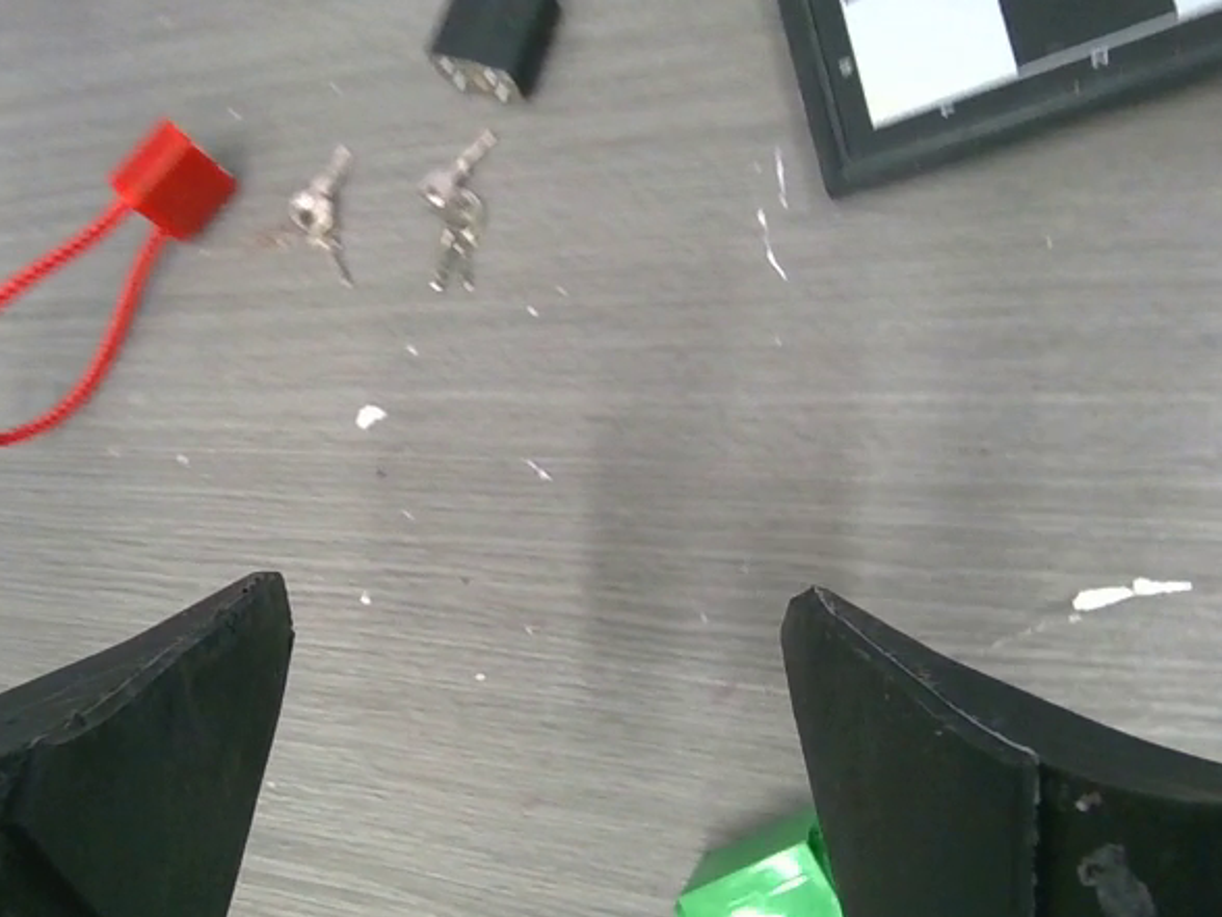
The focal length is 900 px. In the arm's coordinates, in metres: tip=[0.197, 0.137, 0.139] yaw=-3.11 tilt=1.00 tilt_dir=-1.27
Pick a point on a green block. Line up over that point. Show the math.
Green block: pixel (759, 909)
Going straight down, the gripper lands at: (707, 583)
Offset right in the picture ≈ 0.019 m
Offset up in the picture ≈ -0.083 m
Picture right, in the arm's axes = (cos(yaw), sin(yaw)) = (cos(-3.11), sin(-3.11)) = (-1.000, -0.032)
Picture up, in the arm's axes = (-sin(yaw), cos(yaw)) = (0.032, -1.000)
Move = offset right × picture right + offset up × picture up = 0.019 × (-1.000, -0.032) + (-0.083) × (0.032, -1.000) = (-0.022, 0.082) m
New position = tip + move = (0.197, 0.137) + (-0.022, 0.082) = (0.175, 0.219) m
Distance to move = √((-0.022)² + 0.082²) = 0.085 m
Lined up to begin with (within 0.02 m)? 0.085 ≥ 0.02, so no
